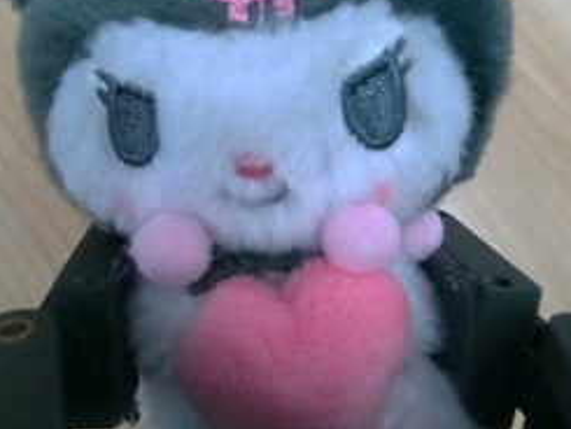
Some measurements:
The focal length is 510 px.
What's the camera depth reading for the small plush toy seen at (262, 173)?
67 millimetres
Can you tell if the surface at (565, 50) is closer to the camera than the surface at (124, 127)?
No
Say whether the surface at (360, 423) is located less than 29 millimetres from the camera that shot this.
No
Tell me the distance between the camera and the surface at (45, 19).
63 millimetres
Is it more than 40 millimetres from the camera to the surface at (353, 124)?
Yes
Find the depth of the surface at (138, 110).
65 millimetres
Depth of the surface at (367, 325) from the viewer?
68 millimetres
